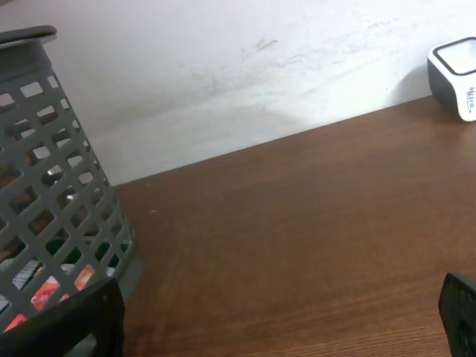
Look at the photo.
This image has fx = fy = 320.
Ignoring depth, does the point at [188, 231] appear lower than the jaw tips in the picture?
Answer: no
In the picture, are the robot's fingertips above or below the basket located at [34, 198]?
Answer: below
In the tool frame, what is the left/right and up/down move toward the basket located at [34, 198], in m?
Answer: left: 0.215 and down: 0.064
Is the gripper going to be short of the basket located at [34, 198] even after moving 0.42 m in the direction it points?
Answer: no
